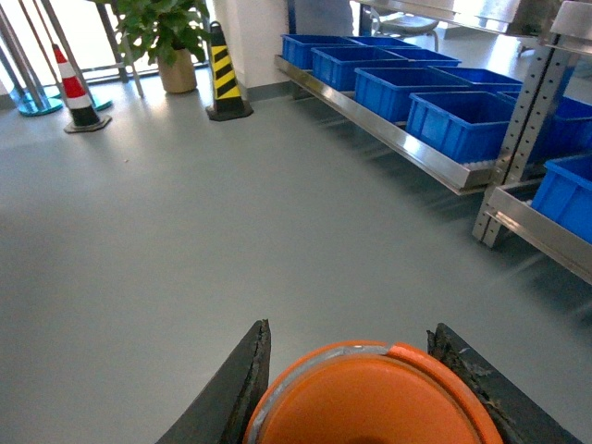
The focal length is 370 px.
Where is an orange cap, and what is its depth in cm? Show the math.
Position in the image: (358, 392)
Edges: (265, 392), (472, 392)
Span in pixels = 472 - 265 = 207 px
Physical span ~ 3.9 cm
Distance = focal length * physical span / span in pixels = 370 * 3.9 / 207 = 7.0 cm
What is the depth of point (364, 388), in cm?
7.0
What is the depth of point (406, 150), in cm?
165.2
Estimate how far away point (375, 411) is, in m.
0.069
